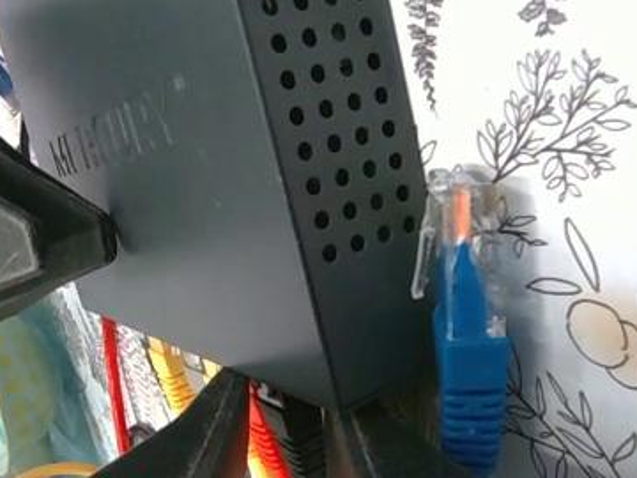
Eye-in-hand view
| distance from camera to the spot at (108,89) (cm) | 14.6 |
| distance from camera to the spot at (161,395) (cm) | 28.0 |
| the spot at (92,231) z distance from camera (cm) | 17.0 |
